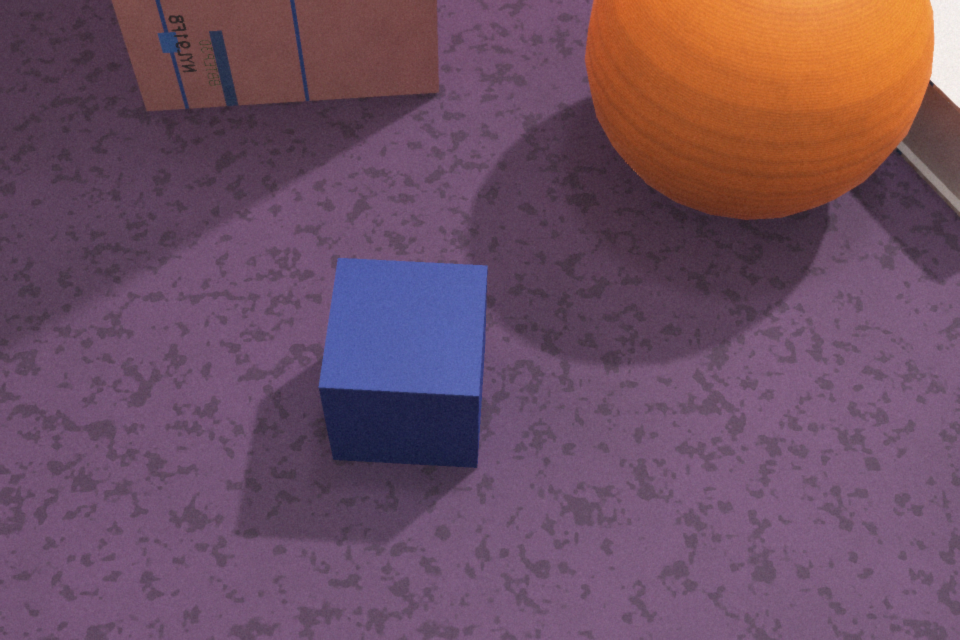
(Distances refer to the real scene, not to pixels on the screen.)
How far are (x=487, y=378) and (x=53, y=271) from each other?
8.8 centimetres

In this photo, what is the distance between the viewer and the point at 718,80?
202mm

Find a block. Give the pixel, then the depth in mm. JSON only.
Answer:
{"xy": [405, 362], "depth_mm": 195}

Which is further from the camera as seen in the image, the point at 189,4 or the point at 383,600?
the point at 189,4

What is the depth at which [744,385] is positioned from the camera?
223 millimetres

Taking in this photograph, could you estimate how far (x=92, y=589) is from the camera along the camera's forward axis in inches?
7.87

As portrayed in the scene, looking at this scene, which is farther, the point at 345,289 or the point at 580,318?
the point at 580,318

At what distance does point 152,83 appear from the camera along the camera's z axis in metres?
0.251

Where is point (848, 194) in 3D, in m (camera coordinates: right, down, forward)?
(0.076, -0.026, 0.248)

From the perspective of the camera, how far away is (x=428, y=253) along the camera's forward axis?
0.239 metres

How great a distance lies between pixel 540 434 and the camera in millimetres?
217

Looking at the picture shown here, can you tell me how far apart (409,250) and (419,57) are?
1.70 inches

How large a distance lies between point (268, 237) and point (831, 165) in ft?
0.356

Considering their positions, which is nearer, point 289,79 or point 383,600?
point 383,600

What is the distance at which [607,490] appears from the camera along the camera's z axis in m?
0.211

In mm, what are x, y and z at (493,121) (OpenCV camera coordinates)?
(3, -43, 258)

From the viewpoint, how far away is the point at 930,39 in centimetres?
21.3

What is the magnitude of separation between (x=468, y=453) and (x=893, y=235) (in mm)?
100
